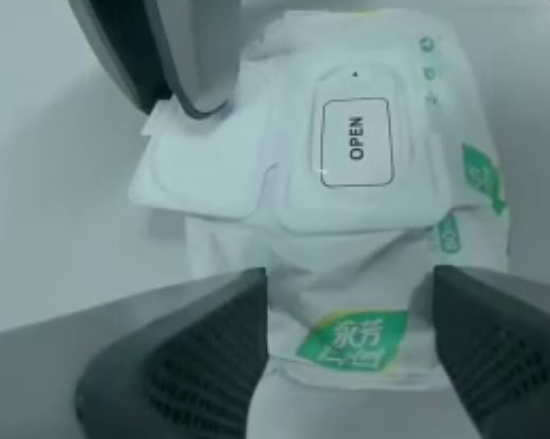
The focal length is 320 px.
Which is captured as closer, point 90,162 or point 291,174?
point 291,174

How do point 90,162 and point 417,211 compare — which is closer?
point 417,211

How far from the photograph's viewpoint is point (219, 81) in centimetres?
12.8

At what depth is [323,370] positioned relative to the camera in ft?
0.455

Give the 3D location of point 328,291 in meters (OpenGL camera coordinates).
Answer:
(0.021, -0.030, -0.134)

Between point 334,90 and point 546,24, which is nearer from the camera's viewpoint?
point 334,90

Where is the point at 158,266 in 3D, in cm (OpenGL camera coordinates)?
(-5.9, -2.5, -17.1)

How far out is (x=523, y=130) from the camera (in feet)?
0.547

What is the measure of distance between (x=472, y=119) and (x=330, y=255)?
0.104 metres

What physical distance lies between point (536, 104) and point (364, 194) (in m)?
0.167

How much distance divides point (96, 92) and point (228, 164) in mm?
160

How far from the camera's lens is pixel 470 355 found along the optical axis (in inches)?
3.21

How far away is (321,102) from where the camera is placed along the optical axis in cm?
14.5

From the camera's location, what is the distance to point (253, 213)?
0.143m

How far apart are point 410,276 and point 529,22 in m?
0.289

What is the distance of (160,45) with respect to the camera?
0.109 metres

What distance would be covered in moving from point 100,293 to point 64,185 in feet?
0.256

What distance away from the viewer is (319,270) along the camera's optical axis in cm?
13.3

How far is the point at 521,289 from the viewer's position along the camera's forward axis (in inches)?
2.78

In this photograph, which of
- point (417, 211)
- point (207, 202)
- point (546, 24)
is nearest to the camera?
point (417, 211)

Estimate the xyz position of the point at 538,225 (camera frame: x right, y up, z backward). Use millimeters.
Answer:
(142, -14, -145)

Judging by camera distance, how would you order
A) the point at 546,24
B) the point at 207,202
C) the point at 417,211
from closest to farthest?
the point at 417,211 → the point at 207,202 → the point at 546,24
